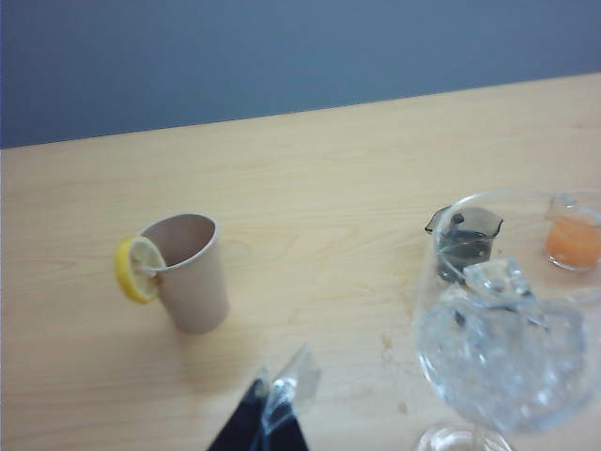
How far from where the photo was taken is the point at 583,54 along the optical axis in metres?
0.74

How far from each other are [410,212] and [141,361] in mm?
328

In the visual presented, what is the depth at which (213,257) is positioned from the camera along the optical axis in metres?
0.36

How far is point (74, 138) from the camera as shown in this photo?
2.684 ft

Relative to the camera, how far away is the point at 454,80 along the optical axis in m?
0.76

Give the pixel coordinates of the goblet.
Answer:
(507,357)

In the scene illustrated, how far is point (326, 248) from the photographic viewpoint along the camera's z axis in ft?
1.56

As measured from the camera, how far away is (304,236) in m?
0.50

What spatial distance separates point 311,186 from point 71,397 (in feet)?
1.18

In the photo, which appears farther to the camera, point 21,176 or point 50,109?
point 50,109

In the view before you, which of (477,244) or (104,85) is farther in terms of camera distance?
(104,85)

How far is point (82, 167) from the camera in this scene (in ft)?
2.36

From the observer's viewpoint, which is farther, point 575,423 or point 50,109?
point 50,109

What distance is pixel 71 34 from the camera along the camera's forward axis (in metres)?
0.70

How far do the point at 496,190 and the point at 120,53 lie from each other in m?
0.63

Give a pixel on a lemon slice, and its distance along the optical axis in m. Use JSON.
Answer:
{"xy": [142, 263], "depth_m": 0.333}

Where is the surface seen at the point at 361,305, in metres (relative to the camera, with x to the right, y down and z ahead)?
(0.049, 0.074, 0.401)

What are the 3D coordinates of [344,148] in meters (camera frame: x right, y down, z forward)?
(0.055, -0.121, 0.660)

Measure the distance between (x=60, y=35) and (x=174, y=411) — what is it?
65.4cm
